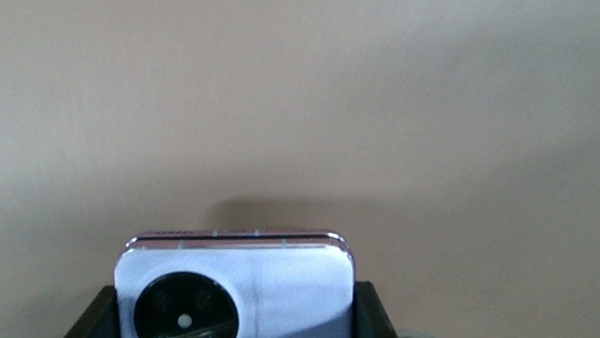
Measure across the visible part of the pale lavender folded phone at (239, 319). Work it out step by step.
Physical span ≈ 7.0 cm
Opposite edges: (120, 319), (350, 319)
Span in the image = 350 - 120 = 230 px
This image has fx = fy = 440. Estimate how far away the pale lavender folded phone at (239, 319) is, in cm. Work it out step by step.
Depth = focal length × physical span / span in the image = 440 × 7.0 / 230 = 13.4 cm
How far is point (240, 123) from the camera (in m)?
0.19
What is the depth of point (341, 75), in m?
0.18
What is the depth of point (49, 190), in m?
0.19
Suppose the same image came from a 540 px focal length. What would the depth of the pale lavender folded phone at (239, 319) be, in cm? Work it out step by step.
Depth = focal length × physical span / span in the image = 540 × 7.0 / 230 = 16.4 cm
